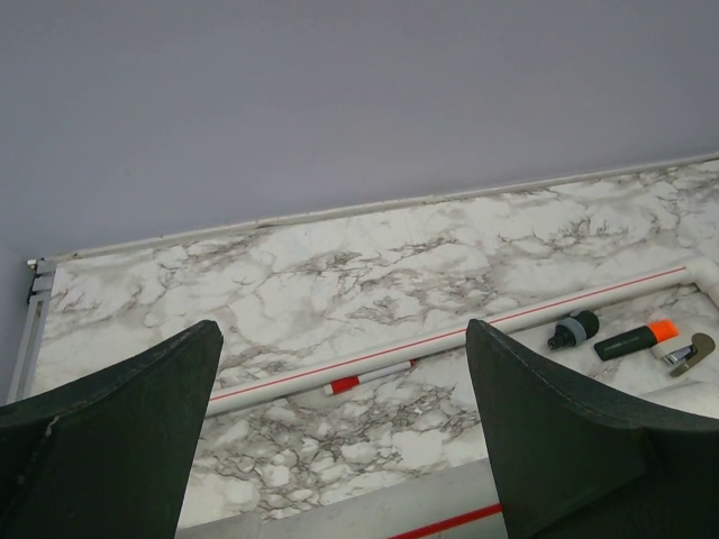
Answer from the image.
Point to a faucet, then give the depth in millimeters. I'd need a view that shows the faucet, and this one doesn't.
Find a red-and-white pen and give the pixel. <370, 378>
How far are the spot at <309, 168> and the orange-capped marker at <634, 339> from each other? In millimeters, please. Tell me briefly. Just about 475 mm.
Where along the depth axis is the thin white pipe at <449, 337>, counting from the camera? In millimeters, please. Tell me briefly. Approximately 561 mm.
